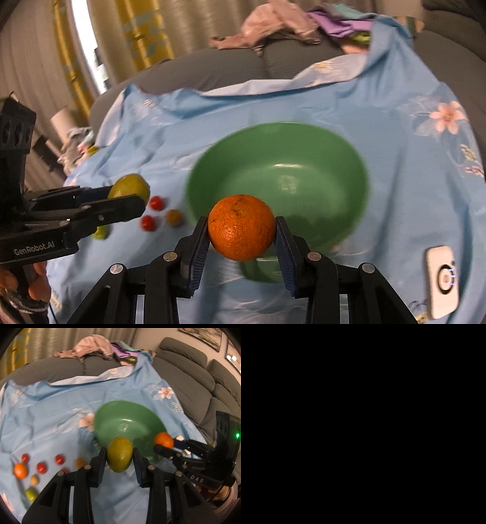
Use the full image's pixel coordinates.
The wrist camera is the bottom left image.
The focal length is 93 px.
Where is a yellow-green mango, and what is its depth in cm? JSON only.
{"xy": [119, 454], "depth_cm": 10.0}
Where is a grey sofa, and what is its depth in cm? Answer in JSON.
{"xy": [188, 377], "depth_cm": 57.8}
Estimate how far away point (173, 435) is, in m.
0.36
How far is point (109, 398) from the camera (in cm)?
39.7
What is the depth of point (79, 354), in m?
0.37
